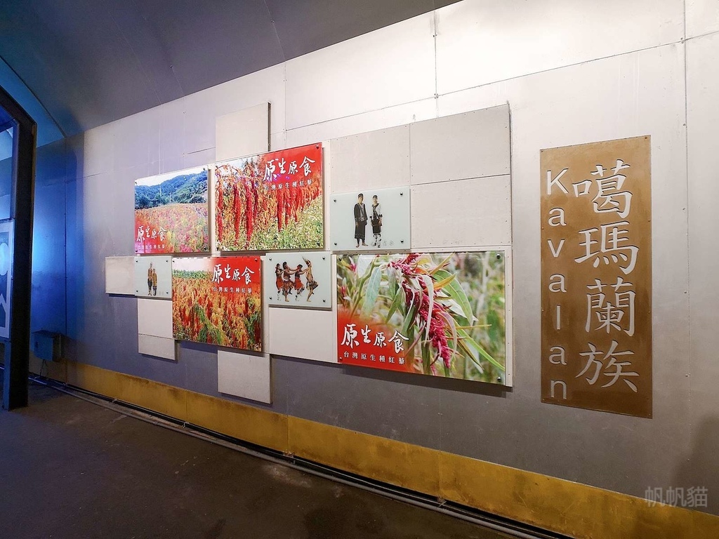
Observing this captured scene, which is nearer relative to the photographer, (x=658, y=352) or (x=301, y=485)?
(x=658, y=352)

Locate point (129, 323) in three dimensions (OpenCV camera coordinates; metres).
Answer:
(-2.72, 0.64, 3.92)

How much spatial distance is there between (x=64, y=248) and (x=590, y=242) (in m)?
6.08

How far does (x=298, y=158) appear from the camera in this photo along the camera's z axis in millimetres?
2695

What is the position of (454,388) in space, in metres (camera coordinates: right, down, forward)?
(0.64, 0.80, 2.22)

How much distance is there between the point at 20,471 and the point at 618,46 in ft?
17.1

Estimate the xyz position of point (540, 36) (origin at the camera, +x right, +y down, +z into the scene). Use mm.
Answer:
(1083, -1394, 1990)

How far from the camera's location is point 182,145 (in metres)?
3.45

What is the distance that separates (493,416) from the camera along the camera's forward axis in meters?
2.12

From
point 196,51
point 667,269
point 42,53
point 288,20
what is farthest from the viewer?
point 42,53

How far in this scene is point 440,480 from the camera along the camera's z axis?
7.41 feet

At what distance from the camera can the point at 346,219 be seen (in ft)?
8.23

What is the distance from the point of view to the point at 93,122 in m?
4.18

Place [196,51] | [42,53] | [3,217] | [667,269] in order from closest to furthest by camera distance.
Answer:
[667,269] < [196,51] < [42,53] < [3,217]

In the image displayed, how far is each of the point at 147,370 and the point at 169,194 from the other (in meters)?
2.00

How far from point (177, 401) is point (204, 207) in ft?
6.82

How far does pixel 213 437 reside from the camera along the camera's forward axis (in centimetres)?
321

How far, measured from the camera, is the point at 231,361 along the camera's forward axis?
3.12 meters

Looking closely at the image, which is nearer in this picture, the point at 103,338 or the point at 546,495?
the point at 546,495

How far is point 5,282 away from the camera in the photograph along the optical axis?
13.1ft

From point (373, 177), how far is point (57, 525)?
10.2ft

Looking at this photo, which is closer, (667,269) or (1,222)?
(667,269)

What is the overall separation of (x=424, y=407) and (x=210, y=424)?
2.24 meters
